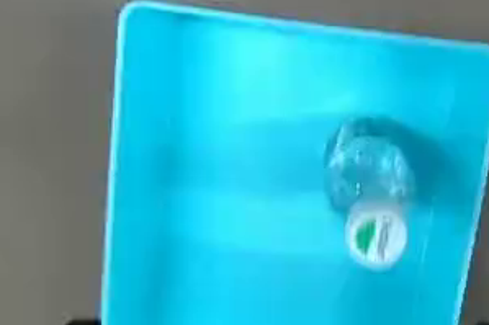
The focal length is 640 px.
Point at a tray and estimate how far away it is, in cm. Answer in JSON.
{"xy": [148, 218], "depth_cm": 48.3}
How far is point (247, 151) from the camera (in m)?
0.505
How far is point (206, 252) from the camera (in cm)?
52.3
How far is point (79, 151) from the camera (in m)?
0.508
